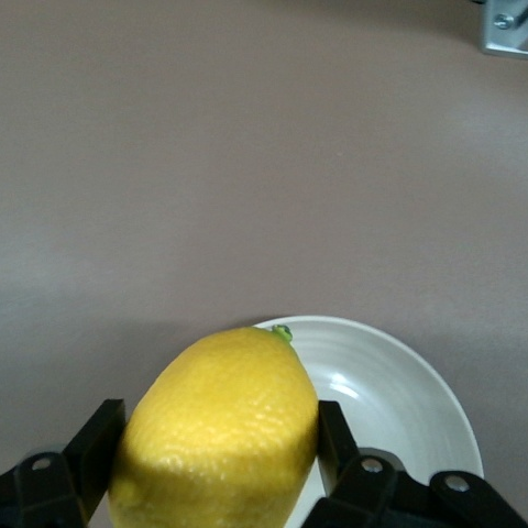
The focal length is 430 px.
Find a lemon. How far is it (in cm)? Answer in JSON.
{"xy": [219, 429], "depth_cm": 11.9}
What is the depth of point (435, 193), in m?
0.29
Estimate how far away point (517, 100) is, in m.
0.30
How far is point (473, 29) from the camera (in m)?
0.30
